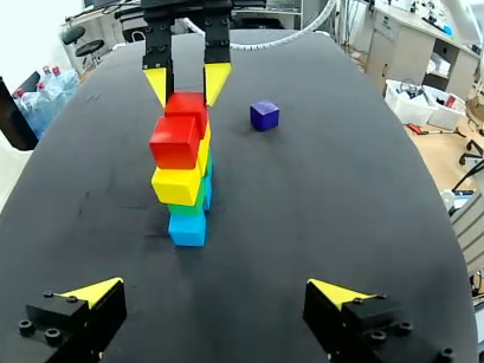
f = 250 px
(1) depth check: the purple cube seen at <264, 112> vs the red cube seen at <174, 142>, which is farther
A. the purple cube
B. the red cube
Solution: A.
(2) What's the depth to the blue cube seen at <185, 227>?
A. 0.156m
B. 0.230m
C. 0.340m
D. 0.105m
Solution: B.
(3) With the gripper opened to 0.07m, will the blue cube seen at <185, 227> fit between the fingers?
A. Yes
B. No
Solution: A.
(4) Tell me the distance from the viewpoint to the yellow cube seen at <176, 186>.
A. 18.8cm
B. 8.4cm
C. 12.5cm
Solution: A.
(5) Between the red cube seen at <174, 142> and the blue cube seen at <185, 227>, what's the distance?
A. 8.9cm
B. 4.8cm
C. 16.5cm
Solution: A.
